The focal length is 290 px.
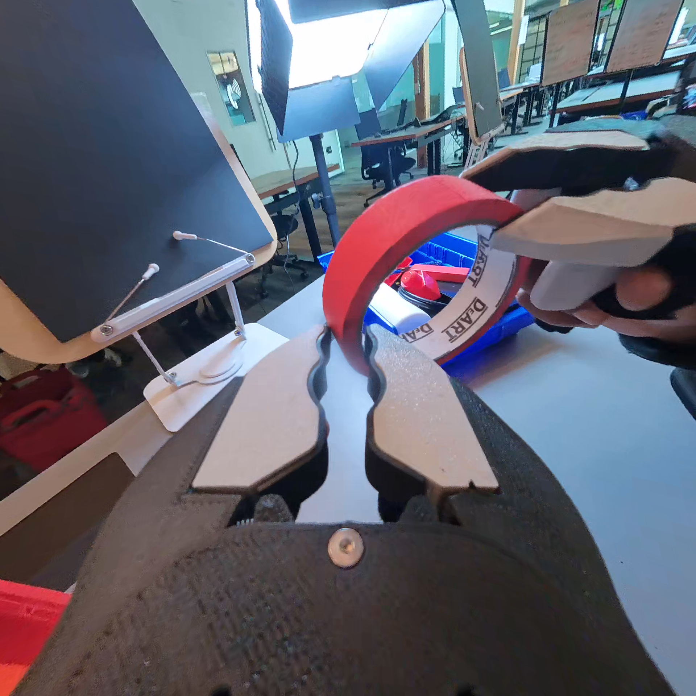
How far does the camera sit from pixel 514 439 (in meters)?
0.07

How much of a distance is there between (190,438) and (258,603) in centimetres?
4.3

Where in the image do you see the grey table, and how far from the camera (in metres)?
(564, 452), 0.284 metres

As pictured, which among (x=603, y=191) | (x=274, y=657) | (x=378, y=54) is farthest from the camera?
(x=378, y=54)

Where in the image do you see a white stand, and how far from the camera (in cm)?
(211, 373), 47.6 cm

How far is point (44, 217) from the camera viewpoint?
0.30 metres

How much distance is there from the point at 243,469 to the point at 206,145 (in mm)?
480

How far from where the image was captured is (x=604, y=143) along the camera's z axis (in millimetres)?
126

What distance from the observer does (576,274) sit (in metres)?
0.13

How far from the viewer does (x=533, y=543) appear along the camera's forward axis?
54 mm

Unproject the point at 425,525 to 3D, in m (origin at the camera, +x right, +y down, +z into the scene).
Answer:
(0.014, 0.032, 0.054)

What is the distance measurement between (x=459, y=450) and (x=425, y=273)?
1.302 feet

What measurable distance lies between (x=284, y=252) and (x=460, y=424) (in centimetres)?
326.0

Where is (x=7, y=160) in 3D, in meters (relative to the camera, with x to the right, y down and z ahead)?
(-0.333, -0.184, 0.286)

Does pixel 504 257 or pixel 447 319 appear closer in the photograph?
pixel 504 257

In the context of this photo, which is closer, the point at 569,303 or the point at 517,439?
the point at 517,439

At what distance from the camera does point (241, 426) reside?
0.08m

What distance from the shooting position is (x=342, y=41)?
45.6 centimetres

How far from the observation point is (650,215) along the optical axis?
0.10m
